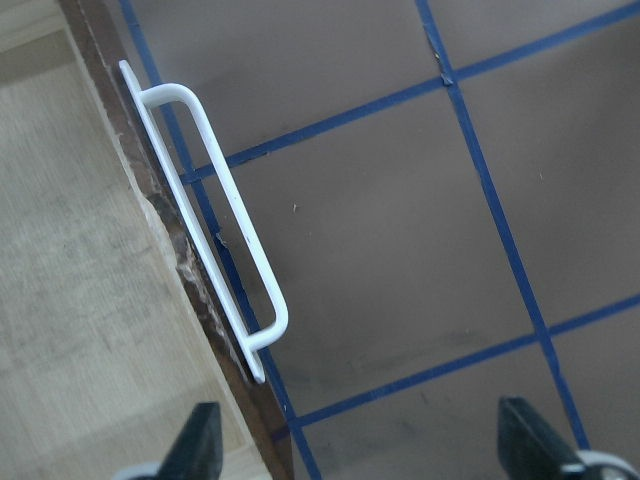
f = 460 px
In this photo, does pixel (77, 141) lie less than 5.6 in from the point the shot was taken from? no
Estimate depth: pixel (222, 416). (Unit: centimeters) 31.0 cm from the camera.
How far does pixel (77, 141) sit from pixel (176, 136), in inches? Roughly 4.6 in in a straight line.
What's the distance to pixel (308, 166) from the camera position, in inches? 15.8 in.
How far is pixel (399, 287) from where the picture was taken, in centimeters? I'd say 40.8 cm.
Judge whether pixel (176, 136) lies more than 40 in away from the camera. no
